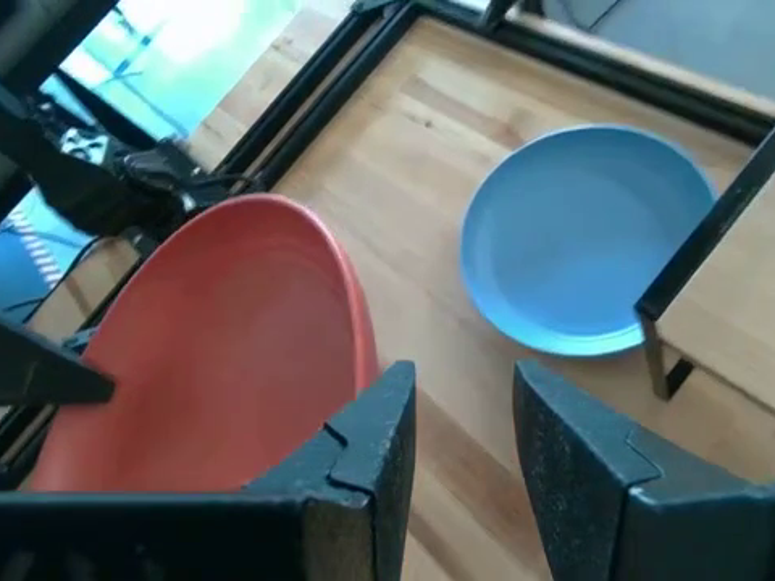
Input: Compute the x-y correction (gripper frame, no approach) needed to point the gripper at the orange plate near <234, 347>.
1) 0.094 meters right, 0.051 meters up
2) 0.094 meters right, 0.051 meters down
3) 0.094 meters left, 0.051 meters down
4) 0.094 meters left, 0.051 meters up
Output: 3)
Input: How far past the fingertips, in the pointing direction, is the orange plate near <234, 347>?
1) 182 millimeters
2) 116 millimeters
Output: 2)
